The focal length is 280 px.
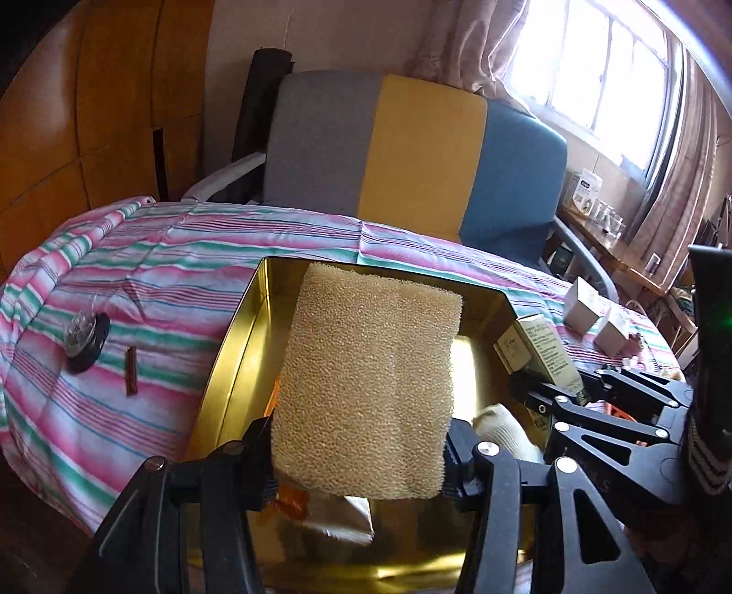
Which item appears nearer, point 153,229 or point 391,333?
point 391,333

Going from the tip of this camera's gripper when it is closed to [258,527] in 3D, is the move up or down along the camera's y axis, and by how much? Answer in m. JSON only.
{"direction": "down", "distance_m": 0.109}

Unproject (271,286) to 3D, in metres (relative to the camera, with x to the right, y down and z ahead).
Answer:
(-0.095, -0.035, 0.289)

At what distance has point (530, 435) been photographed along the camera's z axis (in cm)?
20.6

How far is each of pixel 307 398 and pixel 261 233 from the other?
0.385 metres

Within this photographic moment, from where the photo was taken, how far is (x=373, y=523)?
15.9cm

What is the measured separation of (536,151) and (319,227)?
89.9cm

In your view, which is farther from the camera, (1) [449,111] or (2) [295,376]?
(1) [449,111]

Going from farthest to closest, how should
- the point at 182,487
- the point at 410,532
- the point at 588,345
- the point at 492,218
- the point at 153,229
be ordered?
1. the point at 492,218
2. the point at 153,229
3. the point at 588,345
4. the point at 410,532
5. the point at 182,487

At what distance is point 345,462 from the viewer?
0.070 metres

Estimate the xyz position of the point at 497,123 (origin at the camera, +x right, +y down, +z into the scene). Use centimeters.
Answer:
(47.7, -68.2, 71.3)

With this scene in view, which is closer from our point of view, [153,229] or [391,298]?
[391,298]

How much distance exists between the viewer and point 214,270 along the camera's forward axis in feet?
1.072

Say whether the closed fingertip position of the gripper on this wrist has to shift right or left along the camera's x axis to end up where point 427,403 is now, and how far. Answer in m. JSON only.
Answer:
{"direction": "right", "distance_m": 0.021}

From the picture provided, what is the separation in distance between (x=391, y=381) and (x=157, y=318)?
0.298m

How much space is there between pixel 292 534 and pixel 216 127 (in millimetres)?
1559

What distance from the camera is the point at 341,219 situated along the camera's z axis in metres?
0.453

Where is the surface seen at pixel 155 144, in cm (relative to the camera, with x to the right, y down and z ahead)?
(-82.4, -70.7, 73.8)

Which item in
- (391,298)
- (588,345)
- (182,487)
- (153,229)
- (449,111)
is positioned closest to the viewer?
(182,487)

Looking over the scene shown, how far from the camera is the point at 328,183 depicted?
2.971 ft

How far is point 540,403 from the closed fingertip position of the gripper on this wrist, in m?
0.107

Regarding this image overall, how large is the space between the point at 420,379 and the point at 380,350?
0.015m

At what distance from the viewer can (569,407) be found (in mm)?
116

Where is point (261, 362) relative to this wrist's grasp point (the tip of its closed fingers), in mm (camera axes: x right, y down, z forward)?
(-89, 4, 111)

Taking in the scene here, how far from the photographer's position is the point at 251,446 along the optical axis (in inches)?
3.16

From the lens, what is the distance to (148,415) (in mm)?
183

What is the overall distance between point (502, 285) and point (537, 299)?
0.066 m
